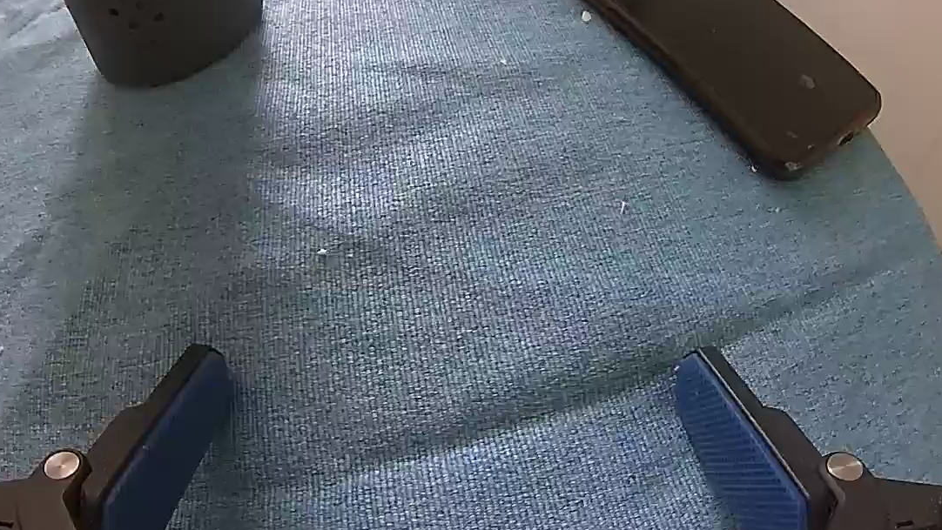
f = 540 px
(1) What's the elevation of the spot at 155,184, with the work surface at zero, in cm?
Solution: 0.0 cm
